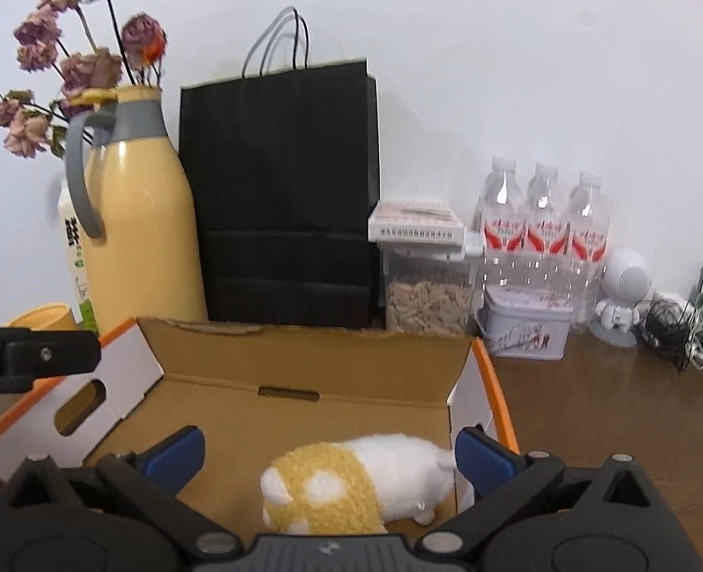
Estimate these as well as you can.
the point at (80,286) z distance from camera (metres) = 0.453
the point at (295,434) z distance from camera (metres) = 0.292
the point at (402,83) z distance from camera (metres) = 0.479
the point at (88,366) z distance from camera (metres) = 0.133
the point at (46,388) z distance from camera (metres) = 0.219
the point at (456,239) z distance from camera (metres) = 0.378
